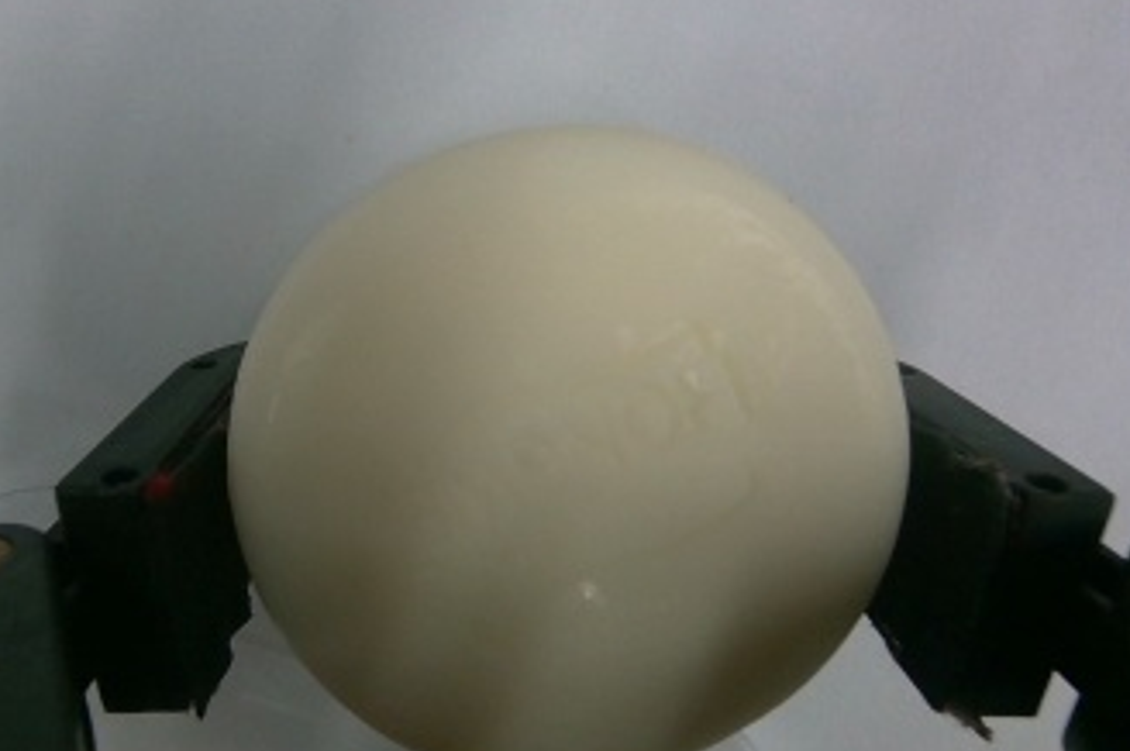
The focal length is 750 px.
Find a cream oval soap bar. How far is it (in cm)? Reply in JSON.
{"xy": [570, 428], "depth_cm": 6.7}
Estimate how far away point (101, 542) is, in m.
0.068
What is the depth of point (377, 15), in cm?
9.5
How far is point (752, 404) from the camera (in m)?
0.068
